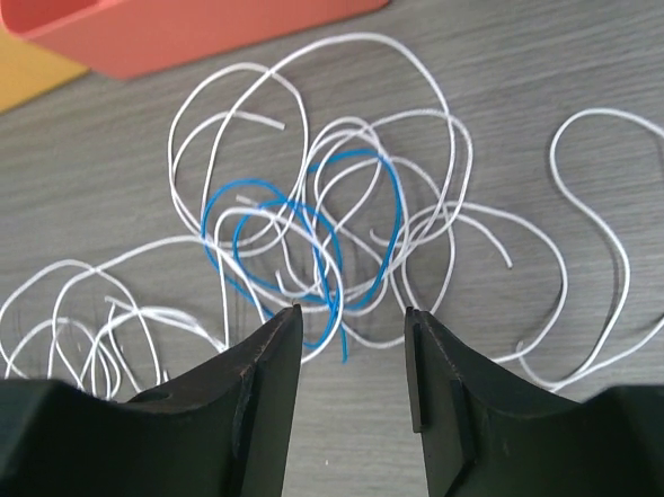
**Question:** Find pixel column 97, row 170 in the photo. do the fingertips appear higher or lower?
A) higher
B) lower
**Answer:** B

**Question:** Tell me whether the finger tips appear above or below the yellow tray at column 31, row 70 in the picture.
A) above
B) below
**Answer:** B

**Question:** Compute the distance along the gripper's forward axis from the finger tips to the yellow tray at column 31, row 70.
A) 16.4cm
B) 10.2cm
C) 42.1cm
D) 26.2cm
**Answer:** A

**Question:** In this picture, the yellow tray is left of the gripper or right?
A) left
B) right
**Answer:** A

